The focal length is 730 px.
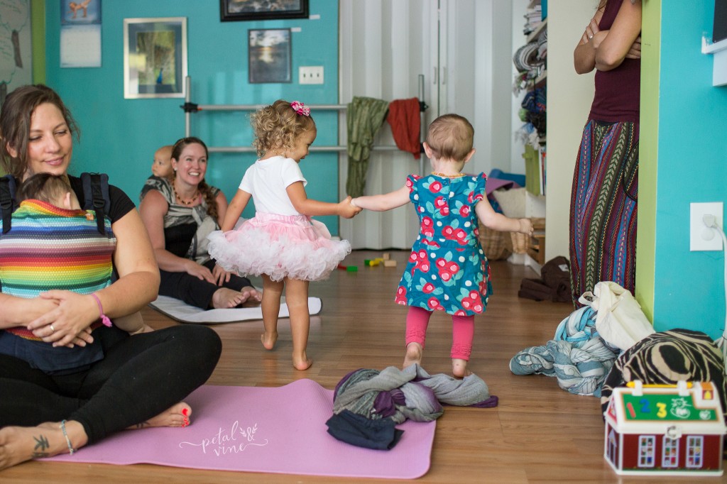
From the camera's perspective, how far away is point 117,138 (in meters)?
5.25

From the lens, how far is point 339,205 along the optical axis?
2.06 m

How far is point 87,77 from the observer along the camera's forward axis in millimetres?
5211

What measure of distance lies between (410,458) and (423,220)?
0.78m

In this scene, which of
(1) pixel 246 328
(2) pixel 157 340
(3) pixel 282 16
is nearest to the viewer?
(2) pixel 157 340

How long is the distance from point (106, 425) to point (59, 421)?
0.35 feet

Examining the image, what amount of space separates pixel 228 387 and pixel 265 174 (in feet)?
2.15

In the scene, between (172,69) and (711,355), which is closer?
(711,355)

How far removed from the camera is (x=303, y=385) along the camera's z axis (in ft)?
6.14

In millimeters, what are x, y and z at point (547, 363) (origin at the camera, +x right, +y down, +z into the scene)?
(497, 330, 1978)

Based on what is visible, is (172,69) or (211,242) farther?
(172,69)

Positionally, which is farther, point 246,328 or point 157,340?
point 246,328

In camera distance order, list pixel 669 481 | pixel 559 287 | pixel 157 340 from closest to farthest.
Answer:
pixel 669 481 < pixel 157 340 < pixel 559 287

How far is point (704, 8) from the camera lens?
164 cm

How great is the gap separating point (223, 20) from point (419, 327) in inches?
146

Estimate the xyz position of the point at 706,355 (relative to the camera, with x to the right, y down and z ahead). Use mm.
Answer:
(708, 234, 1509)

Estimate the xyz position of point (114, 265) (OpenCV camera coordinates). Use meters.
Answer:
(-0.56, 0.05, 1.64)

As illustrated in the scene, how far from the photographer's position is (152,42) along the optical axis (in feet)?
16.9

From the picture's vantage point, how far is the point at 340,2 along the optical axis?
5074 millimetres

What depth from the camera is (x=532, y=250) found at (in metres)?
4.09

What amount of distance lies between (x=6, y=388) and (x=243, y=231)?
888 millimetres

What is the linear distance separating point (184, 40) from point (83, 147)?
1073 mm

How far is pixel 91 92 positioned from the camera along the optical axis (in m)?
5.22
